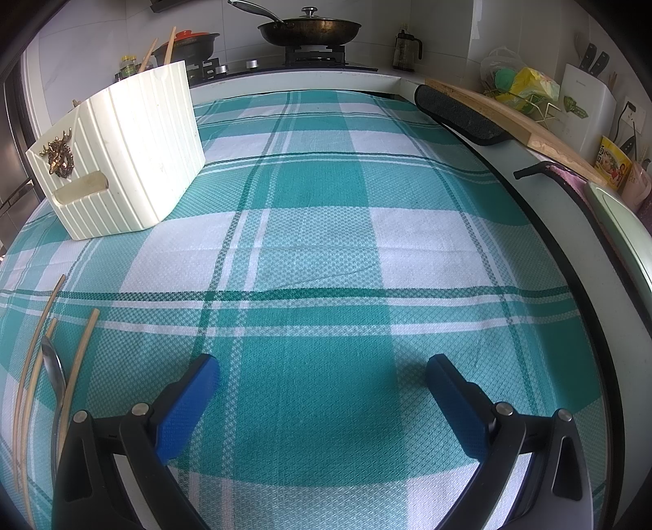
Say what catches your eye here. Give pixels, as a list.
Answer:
- knife block (587, 106)
- pan (309, 29)
- cutting board (509, 118)
- chopsticks (77, 367)
- spoon (55, 367)
- holder (118, 162)

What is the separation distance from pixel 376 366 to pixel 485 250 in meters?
0.123

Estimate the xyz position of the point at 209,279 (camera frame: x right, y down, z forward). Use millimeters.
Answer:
(-68, -2, 141)

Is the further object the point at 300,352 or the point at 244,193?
the point at 244,193

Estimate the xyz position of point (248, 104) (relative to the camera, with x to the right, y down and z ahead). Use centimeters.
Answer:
(-14.5, -35.5, 39.5)

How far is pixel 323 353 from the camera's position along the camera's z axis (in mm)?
114

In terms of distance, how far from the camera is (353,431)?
9.2 cm

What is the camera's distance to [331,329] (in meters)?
0.122

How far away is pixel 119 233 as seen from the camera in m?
0.170

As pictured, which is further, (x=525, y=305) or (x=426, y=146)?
(x=426, y=146)

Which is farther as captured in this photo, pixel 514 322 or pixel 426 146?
pixel 426 146

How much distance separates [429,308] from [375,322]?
33 millimetres

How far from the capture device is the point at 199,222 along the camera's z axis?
6.80 inches

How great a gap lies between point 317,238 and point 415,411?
0.381 feet

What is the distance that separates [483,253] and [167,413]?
201 millimetres

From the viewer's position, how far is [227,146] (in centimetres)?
26.2

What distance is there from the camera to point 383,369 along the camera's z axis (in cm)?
10.9

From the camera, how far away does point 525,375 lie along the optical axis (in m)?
0.099
